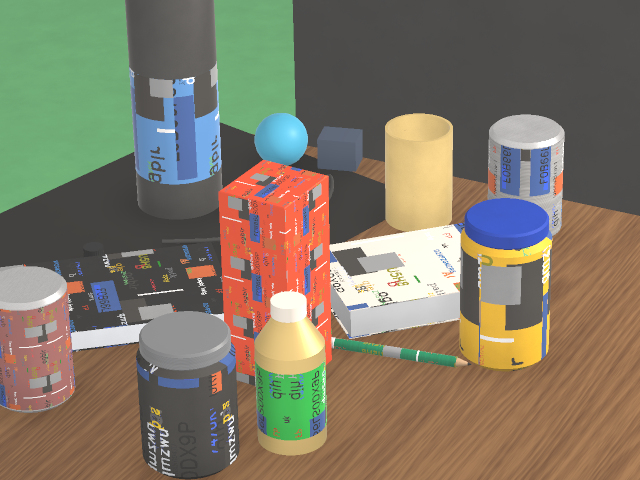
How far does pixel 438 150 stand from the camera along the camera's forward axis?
219.1 centimetres

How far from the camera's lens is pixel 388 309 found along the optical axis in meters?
2.046

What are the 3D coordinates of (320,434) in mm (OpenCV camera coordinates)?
(0, 165, 1881)

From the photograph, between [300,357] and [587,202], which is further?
[587,202]

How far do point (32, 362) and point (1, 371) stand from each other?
0.104 feet

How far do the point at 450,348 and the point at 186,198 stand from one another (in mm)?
368

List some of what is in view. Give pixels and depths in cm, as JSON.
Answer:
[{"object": "jar", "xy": [187, 395], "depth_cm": 180.2}, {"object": "pen", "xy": [398, 352], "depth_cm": 200.7}]

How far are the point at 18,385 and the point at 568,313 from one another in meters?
0.520

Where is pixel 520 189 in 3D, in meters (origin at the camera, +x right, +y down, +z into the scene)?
(0.196, -0.049, 2.173)

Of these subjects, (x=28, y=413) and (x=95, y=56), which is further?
(x=95, y=56)

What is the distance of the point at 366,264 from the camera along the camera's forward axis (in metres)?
2.109

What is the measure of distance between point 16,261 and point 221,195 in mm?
364

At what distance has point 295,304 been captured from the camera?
1.833 meters

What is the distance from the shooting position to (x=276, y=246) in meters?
1.894

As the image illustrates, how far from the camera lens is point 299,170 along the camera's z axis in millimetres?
1935

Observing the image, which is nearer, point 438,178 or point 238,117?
point 438,178

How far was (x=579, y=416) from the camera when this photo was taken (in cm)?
192.2

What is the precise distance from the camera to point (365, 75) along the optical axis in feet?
8.797
